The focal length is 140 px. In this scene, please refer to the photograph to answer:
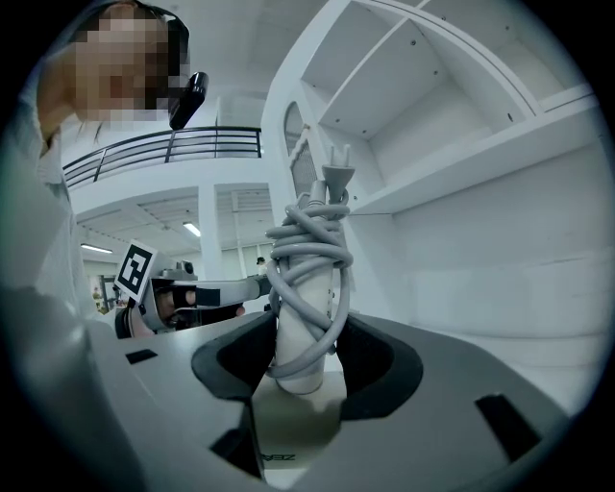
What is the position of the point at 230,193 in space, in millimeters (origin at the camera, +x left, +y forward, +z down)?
(1291, 2175, -857)

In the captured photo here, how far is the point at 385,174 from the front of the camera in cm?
46.0

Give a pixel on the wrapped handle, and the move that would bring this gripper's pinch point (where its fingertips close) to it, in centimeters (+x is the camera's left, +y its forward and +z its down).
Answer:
(307, 288), offset (-0.7, -2.0, -2.7)

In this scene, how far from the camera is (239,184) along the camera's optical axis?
1.744m

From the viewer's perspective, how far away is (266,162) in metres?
1.847

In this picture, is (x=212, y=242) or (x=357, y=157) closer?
(x=357, y=157)

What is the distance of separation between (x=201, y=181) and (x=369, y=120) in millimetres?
1965

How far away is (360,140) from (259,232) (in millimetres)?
3503

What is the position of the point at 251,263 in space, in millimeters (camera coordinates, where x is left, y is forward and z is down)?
(1602, 3943, 526)

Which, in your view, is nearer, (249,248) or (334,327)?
(334,327)

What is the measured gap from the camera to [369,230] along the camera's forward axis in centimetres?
39.4

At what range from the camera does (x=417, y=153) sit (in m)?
0.344

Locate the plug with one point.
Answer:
[336,178]

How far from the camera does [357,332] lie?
2.73 inches

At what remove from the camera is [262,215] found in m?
3.310

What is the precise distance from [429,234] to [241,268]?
13.541 ft

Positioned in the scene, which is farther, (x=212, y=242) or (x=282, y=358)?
(x=212, y=242)

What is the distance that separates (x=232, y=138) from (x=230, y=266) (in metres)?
3.081

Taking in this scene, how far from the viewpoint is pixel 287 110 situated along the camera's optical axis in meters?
0.526
